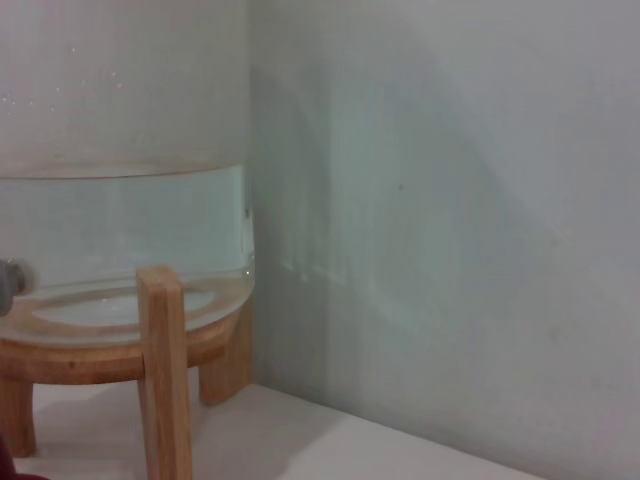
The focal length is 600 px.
Please report the distance between the lens and the point at (41, 131).
=> About 0.264 meters
How far does the point at (561, 52) lie from the point of view of this shot?
=> About 0.308 meters
From where this photo was taken, how far away is the point at (510, 194)?
=> About 0.338 meters
Can you tell how far the point at (318, 37) is from the camera?
=> About 0.378 meters
If you measured straight from the point at (102, 307) to the point at (422, 116) with a ruler, what would you get?
=> About 0.204 meters
which of the point at (102, 307) and the point at (499, 412) does the camera see from farther away
=> The point at (499, 412)
How far does the camera sit from the point at (422, 116)?
=> About 0.354 meters
